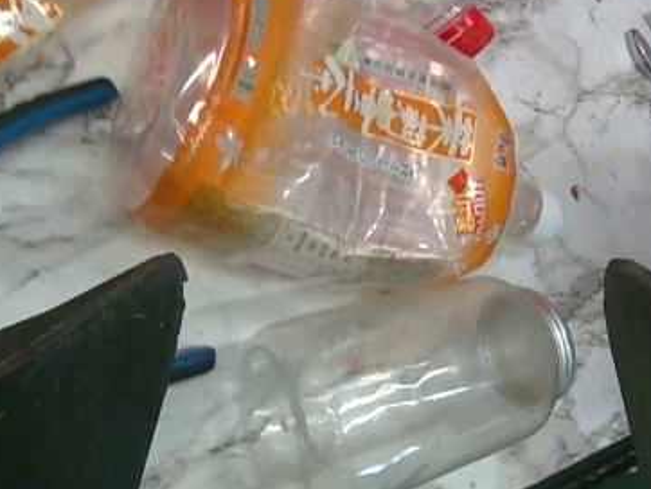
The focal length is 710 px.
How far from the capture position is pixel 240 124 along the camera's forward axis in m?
0.230

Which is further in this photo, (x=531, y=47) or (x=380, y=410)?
(x=531, y=47)

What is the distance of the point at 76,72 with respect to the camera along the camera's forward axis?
281mm

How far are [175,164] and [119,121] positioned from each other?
0.054m

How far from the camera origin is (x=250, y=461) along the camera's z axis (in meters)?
0.291

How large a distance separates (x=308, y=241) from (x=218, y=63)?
0.216ft

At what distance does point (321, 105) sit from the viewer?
25.1 centimetres

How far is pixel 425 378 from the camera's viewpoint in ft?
1.087

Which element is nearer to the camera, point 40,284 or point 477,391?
point 40,284

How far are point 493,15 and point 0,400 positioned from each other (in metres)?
0.354

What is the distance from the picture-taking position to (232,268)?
11.74 inches

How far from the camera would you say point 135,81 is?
260 millimetres

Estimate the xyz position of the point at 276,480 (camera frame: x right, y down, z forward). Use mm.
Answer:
(-19, 94, 295)

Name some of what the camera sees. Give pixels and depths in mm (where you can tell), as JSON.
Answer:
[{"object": "orange bottle", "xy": [321, 132], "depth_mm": 250}, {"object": "clear bottle", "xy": [401, 392]}]

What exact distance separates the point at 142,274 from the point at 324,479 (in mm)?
193

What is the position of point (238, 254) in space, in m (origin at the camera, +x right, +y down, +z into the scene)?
(-0.030, 0.003, 0.259)

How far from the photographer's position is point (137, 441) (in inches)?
5.31

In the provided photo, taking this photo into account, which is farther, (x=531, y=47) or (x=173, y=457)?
(x=531, y=47)
